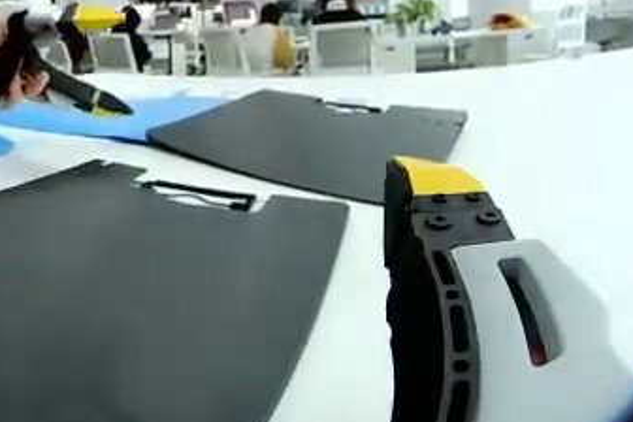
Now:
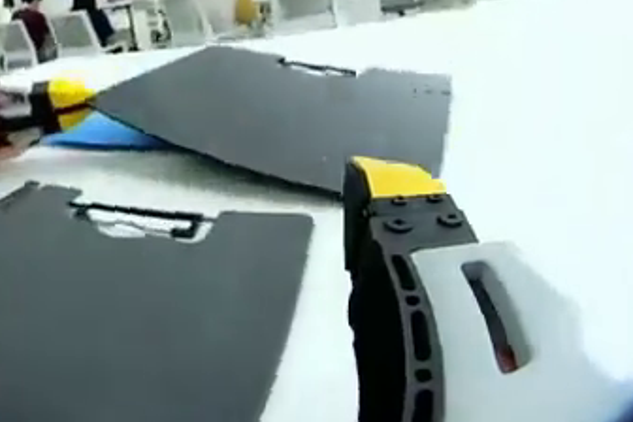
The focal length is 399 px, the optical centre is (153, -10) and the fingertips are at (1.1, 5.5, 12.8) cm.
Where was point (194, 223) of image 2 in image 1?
[249, 201]
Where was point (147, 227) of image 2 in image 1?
[209, 200]
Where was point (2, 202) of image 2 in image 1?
[66, 174]
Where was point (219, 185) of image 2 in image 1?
[264, 181]
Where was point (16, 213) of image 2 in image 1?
[80, 185]
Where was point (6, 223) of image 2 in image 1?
[67, 193]
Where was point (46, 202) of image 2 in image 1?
[112, 177]
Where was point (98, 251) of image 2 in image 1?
[158, 221]
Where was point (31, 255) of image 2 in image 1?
[86, 223]
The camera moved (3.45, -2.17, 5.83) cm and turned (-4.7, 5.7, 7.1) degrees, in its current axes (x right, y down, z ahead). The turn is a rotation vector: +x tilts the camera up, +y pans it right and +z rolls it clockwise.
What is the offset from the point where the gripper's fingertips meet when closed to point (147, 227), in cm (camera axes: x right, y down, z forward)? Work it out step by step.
In image 1: (209, 200)
Lens distortion: too large to triangulate
Depth ≈ 22.6 cm
Right of the camera ≈ -0.4 cm
Down from the camera ≈ 15.4 cm
From the fingertips = (right, down, depth) − fingertips = (-0.4, 15.4, 22.6) − (1.1, 5.5, 12.8) = (-1.5, 9.9, 9.8) cm
Between the fingers? no
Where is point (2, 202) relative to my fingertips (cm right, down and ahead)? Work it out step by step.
In image 1: (66, 174)
Lens distortion: too large to triangulate
Depth ≈ 27.2 cm
Right of the camera ≈ -12.2 cm
Down from the camera ≈ 17.1 cm
From the fingertips = (right, down, depth) − fingertips = (-12.2, 17.1, 27.2) − (1.1, 5.5, 12.8) = (-13.3, 11.6, 14.4) cm
Between the fingers? no
